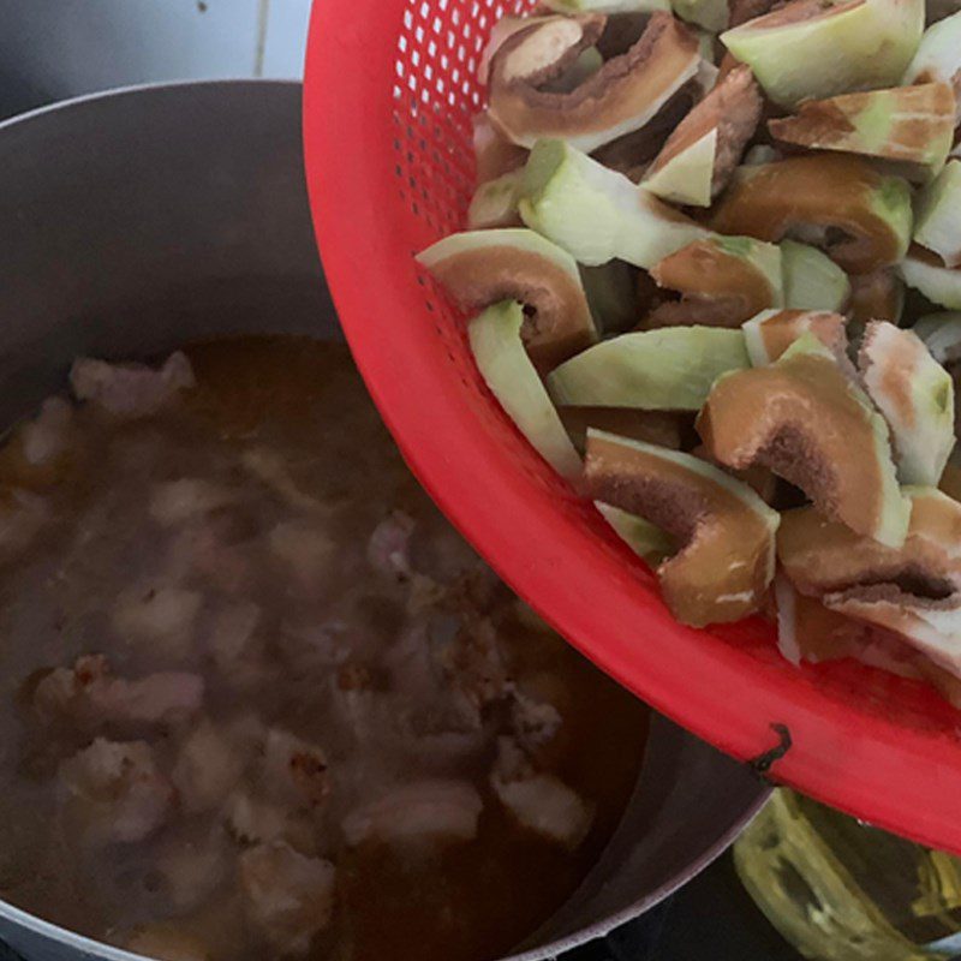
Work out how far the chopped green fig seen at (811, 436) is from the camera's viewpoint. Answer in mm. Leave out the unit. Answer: 381
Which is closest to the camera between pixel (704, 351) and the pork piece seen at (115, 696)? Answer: pixel (704, 351)
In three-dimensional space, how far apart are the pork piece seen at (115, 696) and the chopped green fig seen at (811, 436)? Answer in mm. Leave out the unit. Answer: 258
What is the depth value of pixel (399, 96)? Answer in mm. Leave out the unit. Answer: 456
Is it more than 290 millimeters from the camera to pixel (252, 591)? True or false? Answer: true
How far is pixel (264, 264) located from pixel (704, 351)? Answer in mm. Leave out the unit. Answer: 243
